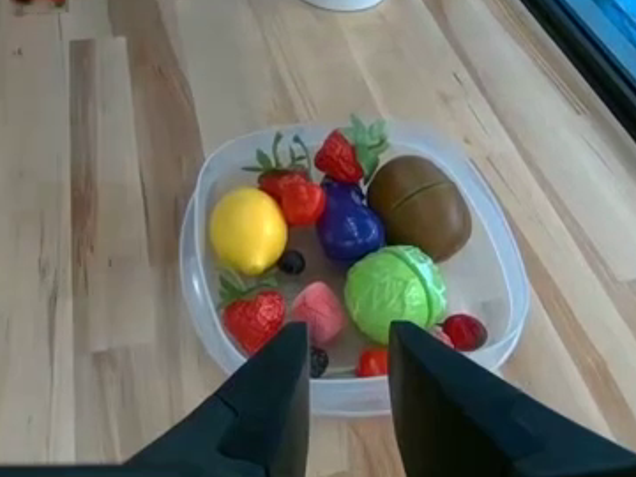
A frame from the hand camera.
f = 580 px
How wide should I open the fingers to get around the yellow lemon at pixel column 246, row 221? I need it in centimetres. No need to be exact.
~5 centimetres
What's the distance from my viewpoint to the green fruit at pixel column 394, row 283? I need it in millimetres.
~290 millimetres
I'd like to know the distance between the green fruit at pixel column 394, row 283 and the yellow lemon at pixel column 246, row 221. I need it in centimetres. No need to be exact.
~8 centimetres
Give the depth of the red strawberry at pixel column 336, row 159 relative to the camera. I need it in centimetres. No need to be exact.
~33 centimetres
